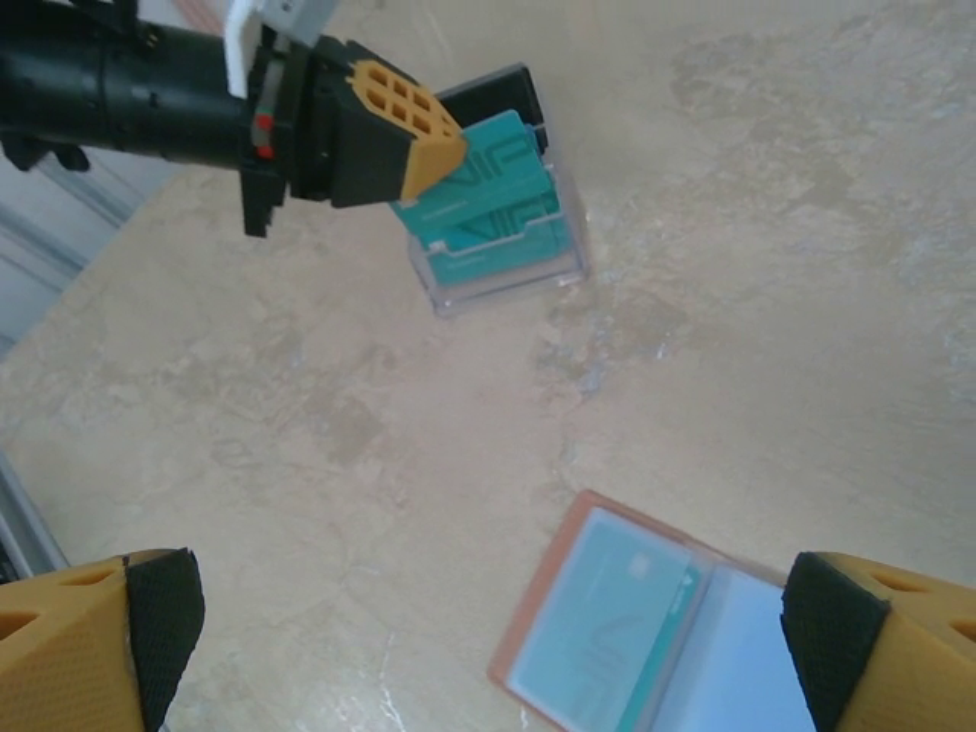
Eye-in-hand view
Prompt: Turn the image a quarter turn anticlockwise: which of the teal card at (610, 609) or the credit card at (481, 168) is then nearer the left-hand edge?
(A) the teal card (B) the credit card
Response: (B)

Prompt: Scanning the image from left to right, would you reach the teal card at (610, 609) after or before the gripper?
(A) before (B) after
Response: (B)

